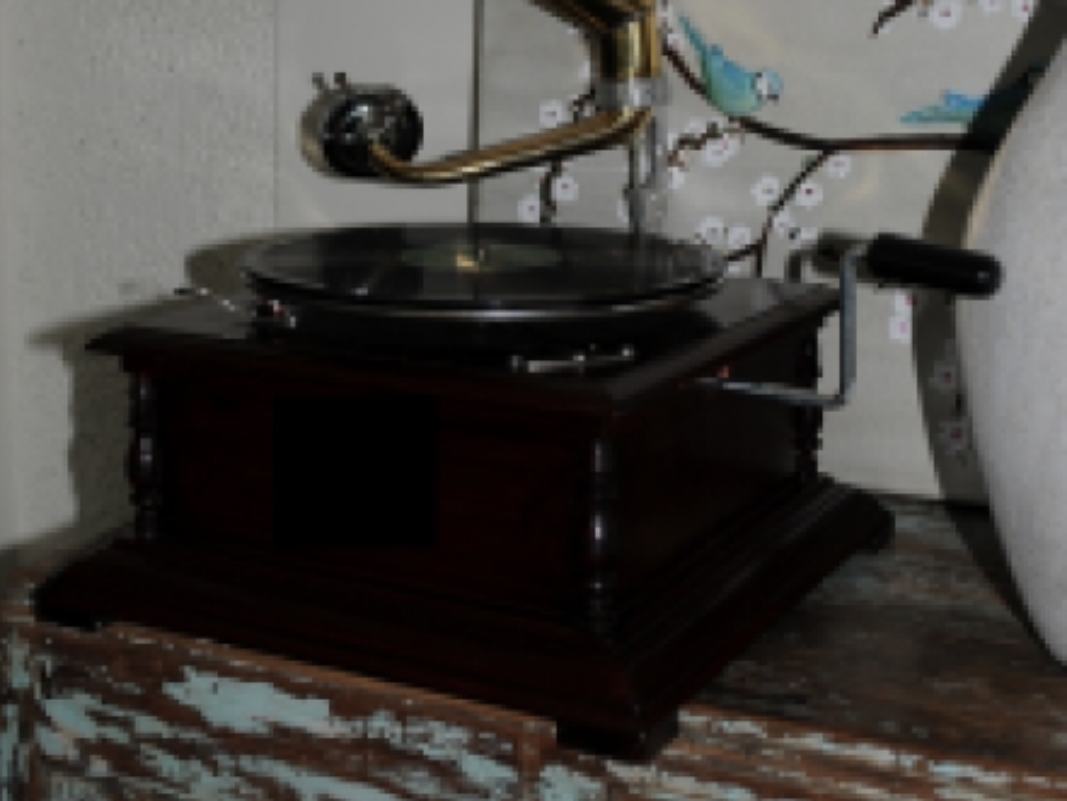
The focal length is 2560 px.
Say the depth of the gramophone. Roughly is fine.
approximately 1.5 metres
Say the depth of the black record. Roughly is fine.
approximately 1.6 metres
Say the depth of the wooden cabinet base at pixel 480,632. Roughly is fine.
approximately 1.5 metres
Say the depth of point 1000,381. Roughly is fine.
approximately 1.5 metres
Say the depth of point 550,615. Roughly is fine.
approximately 1.5 metres
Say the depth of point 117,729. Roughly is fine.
approximately 1.6 metres
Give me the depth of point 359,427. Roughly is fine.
approximately 1.6 metres
